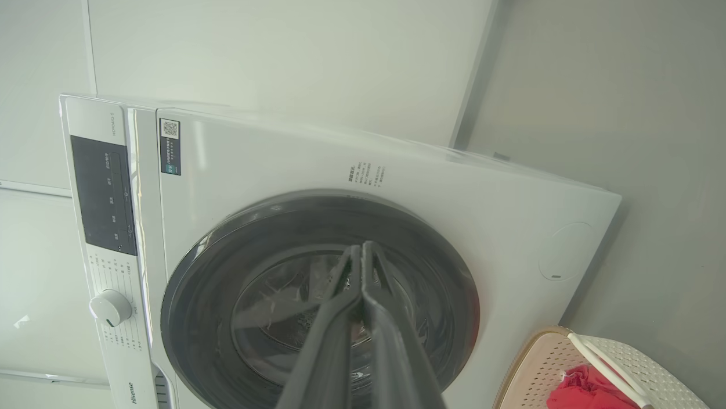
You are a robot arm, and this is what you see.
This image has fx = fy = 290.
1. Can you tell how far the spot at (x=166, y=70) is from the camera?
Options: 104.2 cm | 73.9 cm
73.9 cm
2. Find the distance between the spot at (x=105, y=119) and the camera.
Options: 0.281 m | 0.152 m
0.281 m
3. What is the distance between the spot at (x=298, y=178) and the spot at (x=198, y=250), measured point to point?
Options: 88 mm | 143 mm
143 mm
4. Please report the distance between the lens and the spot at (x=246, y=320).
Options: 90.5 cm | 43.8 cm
43.8 cm
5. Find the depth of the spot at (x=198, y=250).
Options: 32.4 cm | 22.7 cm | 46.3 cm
32.4 cm
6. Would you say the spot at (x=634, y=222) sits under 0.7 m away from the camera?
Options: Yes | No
Yes
